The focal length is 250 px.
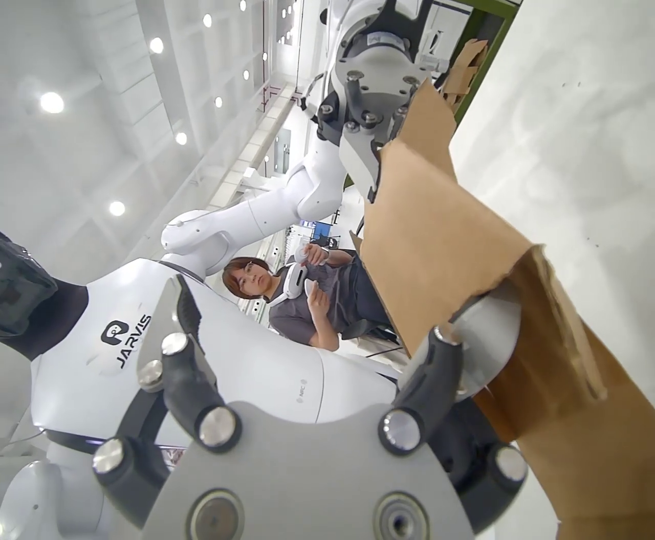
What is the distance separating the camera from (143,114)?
399.9 cm

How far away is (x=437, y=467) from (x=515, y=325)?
0.158ft

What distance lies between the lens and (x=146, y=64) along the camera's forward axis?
379.6cm

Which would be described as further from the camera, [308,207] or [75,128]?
[75,128]

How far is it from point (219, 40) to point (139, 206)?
3799 millimetres

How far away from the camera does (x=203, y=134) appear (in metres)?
5.267

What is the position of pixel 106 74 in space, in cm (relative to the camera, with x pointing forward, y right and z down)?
(339.9, -317.7, -285.5)

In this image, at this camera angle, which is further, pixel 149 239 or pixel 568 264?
pixel 149 239

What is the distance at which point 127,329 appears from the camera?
32.5 centimetres

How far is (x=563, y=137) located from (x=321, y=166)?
318 millimetres

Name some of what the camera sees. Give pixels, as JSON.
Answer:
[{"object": "carton panel", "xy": [439, 241]}, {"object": "person", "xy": [307, 301]}]

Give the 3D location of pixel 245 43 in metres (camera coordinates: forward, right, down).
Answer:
(5.396, -1.659, -5.097)

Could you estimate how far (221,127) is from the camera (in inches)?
226.55

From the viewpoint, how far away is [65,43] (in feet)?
9.317

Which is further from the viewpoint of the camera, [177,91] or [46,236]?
[177,91]

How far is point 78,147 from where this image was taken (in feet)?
11.251

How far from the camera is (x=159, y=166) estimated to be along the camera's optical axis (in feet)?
14.970

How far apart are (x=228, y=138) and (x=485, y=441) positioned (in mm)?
6962
